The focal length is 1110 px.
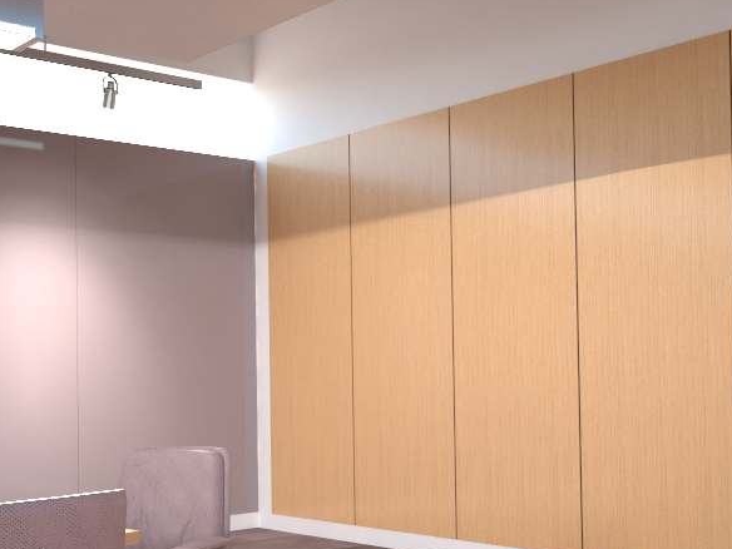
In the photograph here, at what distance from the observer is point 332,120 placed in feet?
28.2

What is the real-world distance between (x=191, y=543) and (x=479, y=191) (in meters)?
3.82

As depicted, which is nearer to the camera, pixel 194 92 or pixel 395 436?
pixel 395 436

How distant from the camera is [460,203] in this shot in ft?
24.4

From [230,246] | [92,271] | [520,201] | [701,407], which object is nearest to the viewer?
[701,407]

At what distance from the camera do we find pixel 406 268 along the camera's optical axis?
783 centimetres

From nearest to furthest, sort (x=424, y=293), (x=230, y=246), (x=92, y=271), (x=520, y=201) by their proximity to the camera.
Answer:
(x=520, y=201)
(x=424, y=293)
(x=92, y=271)
(x=230, y=246)

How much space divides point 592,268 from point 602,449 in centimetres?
107

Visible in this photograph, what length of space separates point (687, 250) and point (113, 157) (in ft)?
14.9

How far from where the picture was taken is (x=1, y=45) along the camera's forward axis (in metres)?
4.00

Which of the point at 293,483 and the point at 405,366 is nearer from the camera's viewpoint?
the point at 405,366

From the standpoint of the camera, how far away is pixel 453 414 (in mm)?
7391

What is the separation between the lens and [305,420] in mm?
8678

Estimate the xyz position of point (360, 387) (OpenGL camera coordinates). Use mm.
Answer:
(-40, -836, -8168)

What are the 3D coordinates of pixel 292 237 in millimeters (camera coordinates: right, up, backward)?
(-577, 289, -8915)

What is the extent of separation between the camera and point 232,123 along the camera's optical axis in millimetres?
9678

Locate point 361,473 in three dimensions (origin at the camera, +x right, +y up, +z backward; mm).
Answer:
(-32, -1459, -8112)

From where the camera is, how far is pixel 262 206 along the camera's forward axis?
927 centimetres

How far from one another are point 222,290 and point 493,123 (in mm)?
2936

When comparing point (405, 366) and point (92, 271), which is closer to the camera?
point (405, 366)

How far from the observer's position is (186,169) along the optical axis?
8.98 meters

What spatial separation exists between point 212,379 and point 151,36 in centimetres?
347

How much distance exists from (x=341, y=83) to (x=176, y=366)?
2.54m
